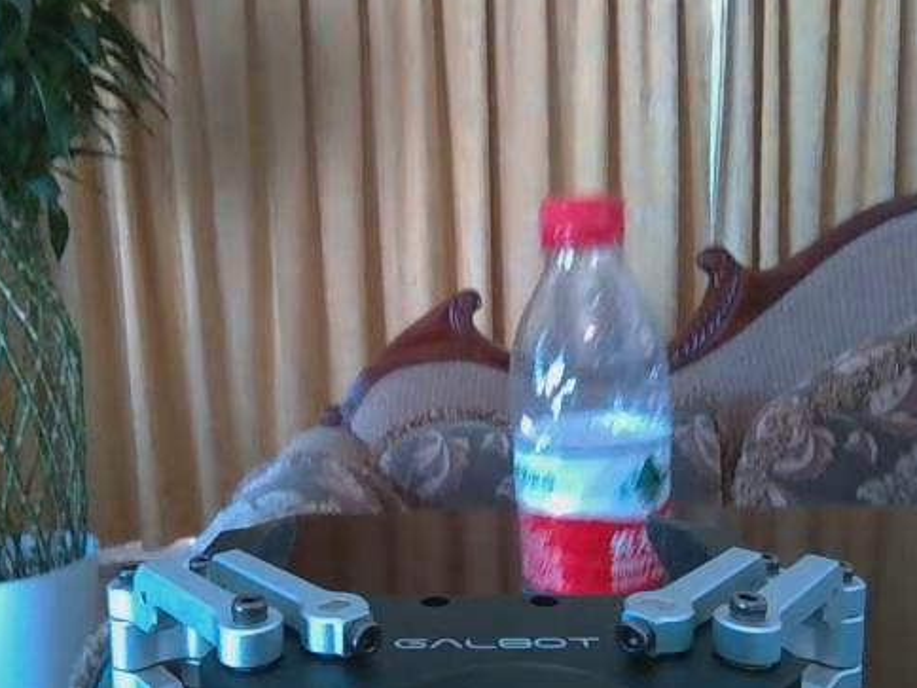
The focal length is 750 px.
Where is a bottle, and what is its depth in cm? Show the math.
Position in the image: (590, 357)
Edge pixels: (510, 398), (669, 391)
Apparent size = √((669 − 510)² + (398 − 391)²) = 159 px
Real size ≈ 6.1 cm
Distance = focal length × real size / apparent size = 750 × 6.1 / 159 = 28.8 cm
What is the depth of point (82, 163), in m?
2.22
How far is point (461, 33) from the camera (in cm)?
211.2
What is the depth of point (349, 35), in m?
2.14
